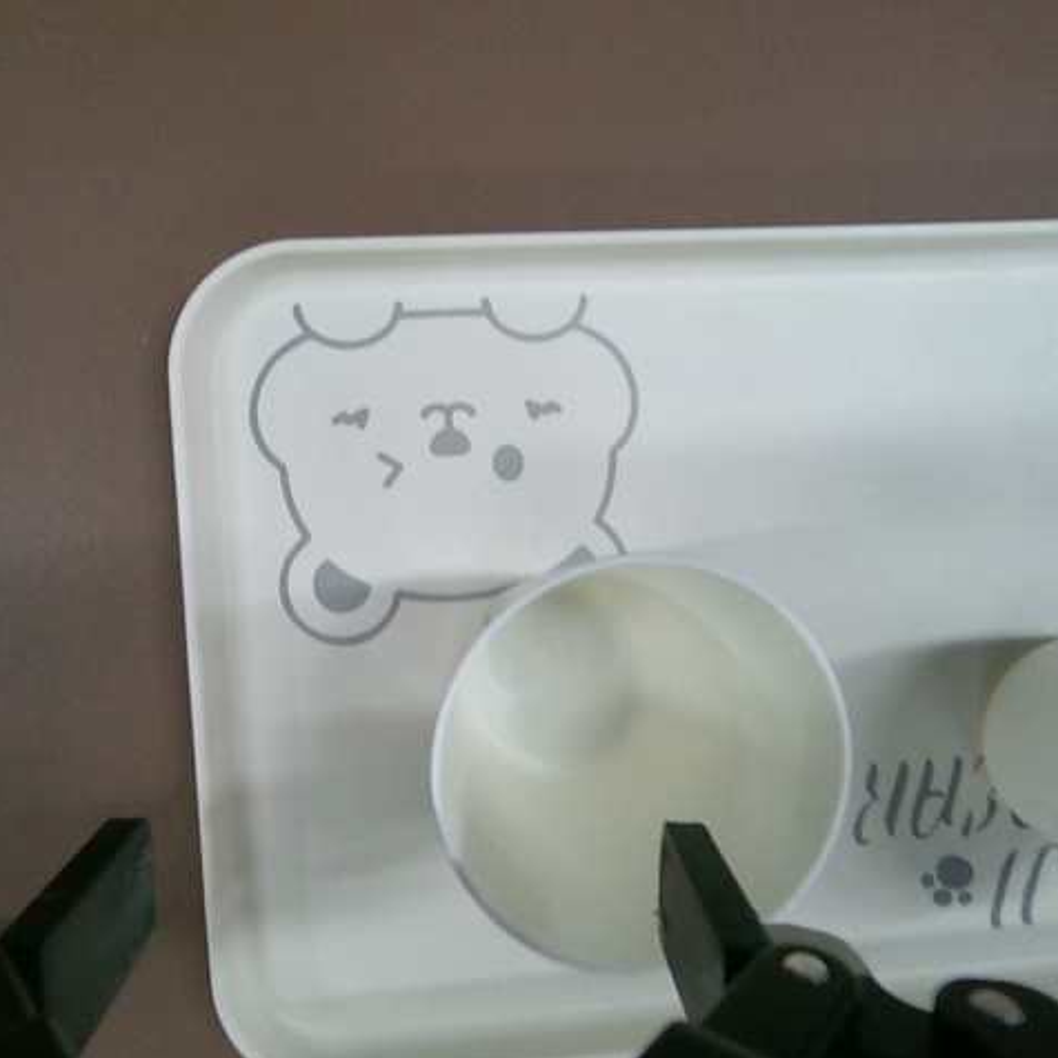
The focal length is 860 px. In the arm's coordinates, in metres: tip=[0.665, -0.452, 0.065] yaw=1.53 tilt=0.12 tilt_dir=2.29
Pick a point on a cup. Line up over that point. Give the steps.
Cup: pixel (639, 694)
Going straight down, the gripper lands at: (400, 772)
Error right in the picture ≈ 0.066 m
Error up in the picture ≈ 0.019 m
Picture right, in the arm's axes = (cos(yaw), sin(yaw)) = (cos(1.53), sin(1.53)) = (0.041, 0.999)
Picture up, in the arm's axes = (-sin(yaw), cos(yaw)) = (-0.999, 0.041)
Move = error right · picture right + error up · picture up = 0.066 · (0.041, 0.999) + 0.019 · (-0.999, 0.041) = (-0.016, 0.067) m
New position = tip + move = (0.665, -0.452) + (-0.016, 0.067) = (0.649, -0.385) m
Distance to move = √((-0.016)² + 0.067²) = 0.069 m
Lined up already (within 0.02 m)? 0.069 ≥ 0.02, so no
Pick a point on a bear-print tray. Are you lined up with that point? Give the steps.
Bear-print tray: pixel (894, 423)
Going straight down, the gripper lands at: (400, 772)
Error right in the picture ≈ 0.141 m
Error up in the picture ≈ 0.093 m
Picture right, in the arm's axes = (cos(yaw), sin(yaw)) = (cos(1.53), sin(1.53)) = (0.041, 0.999)
Picture up, in the arm's axes = (-sin(yaw), cos(yaw)) = (-0.999, 0.041)
Move = error right · picture right + error up · picture up = 0.141 · (0.041, 0.999) + 0.093 · (-0.999, 0.041) = (-0.087, 0.145) m
New position = tip + move = (0.665, -0.452) + (-0.087, 0.145) = (0.578, -0.307) m
Distance to move = √((-0.087)² + 0.145²) = 0.169 m
Lined up (within 0.02 m)? 0.169 ≥ 0.02, so no
